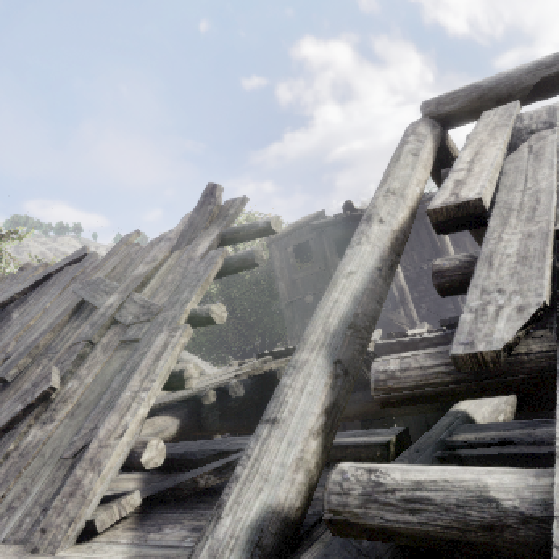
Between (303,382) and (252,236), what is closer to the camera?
(303,382)

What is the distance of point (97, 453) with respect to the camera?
4.51 m

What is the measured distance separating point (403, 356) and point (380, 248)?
173 centimetres

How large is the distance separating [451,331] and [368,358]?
10.4ft

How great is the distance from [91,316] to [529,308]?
592 centimetres

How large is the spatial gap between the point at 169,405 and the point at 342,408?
6473 millimetres

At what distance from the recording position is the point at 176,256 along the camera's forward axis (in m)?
6.92

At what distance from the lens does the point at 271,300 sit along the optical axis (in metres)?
26.7

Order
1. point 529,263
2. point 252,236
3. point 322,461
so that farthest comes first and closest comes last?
1. point 252,236
2. point 322,461
3. point 529,263

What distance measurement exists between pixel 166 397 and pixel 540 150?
6.88 metres

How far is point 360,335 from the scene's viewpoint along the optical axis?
3443mm

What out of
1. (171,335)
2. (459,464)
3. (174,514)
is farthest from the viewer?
(171,335)

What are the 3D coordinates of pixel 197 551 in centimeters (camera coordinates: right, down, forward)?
(-34, 116, 252)

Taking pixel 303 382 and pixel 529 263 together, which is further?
pixel 303 382

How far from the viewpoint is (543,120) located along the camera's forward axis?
398cm

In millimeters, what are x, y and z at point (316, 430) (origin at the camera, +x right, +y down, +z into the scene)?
(220, 791, 2934)

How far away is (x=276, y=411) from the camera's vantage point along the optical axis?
2.97 m

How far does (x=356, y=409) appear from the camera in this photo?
8.75 m

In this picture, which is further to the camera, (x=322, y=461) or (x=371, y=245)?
(x=371, y=245)

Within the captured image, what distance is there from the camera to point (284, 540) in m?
2.58

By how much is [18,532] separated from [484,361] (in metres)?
3.94

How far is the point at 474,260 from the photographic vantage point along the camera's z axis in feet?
9.16

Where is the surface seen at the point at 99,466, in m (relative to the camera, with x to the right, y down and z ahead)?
(-1.34, 1.37, 4.38)
